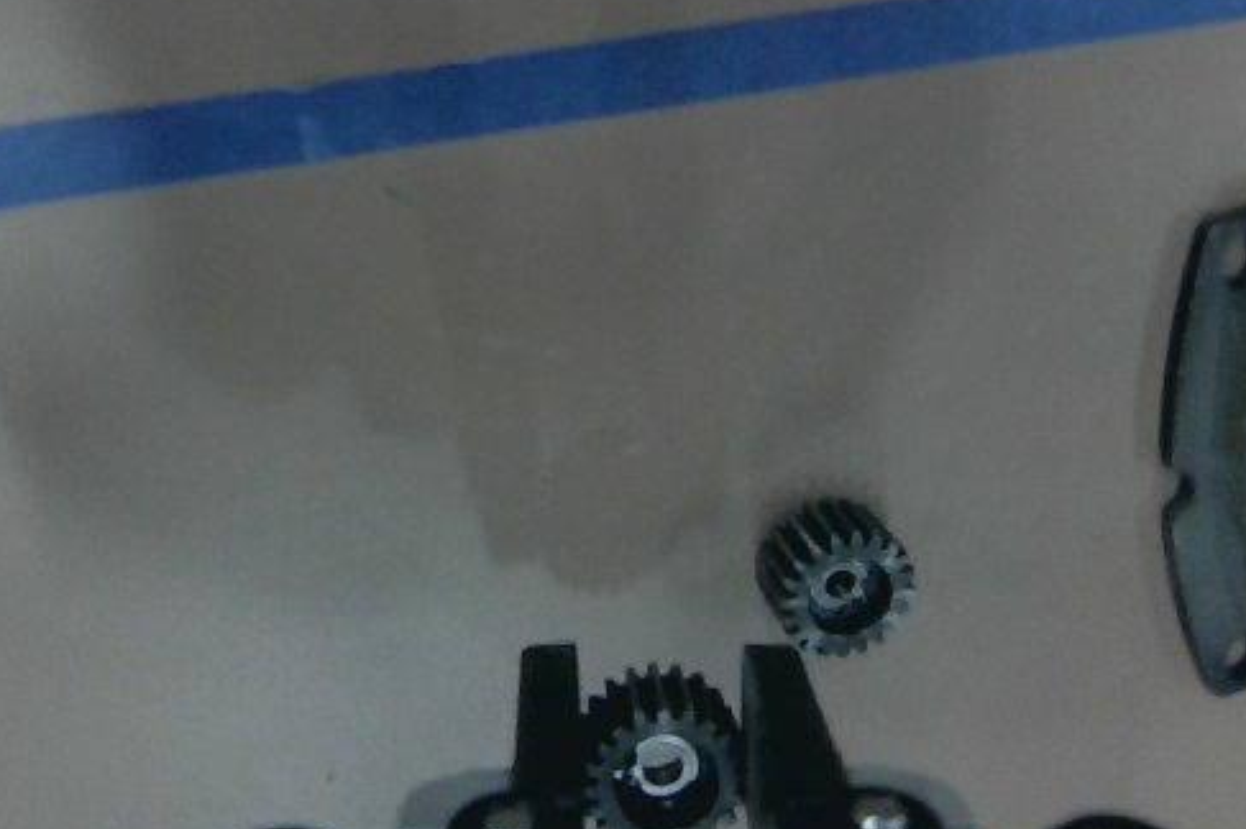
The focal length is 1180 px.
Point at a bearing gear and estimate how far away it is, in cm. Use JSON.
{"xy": [835, 576], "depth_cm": 17.5}
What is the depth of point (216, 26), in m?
0.139
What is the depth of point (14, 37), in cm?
13.5
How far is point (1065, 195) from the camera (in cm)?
17.1
